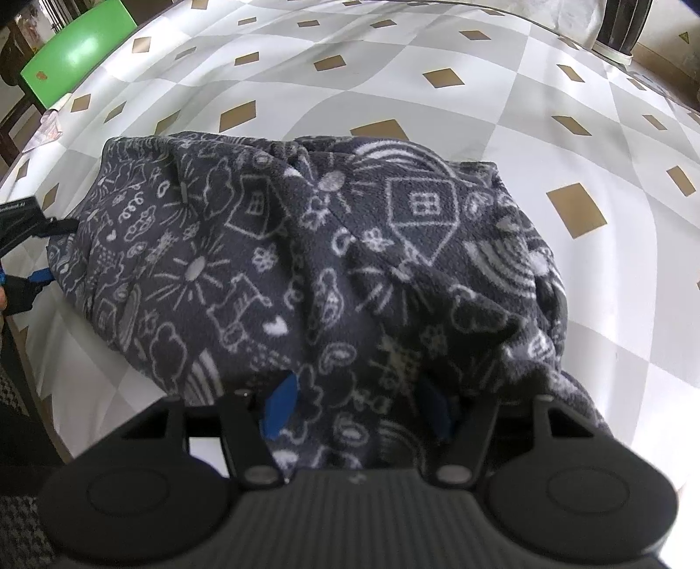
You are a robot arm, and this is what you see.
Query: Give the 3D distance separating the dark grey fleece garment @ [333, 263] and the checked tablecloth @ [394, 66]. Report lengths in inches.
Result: 15.0 in
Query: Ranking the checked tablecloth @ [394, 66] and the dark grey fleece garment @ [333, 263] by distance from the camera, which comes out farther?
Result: the checked tablecloth
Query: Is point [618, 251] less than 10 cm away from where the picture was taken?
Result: no
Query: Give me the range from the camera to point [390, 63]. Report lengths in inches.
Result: 14.0 in
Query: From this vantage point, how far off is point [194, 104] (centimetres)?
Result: 35.2 cm
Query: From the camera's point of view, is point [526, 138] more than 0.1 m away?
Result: yes
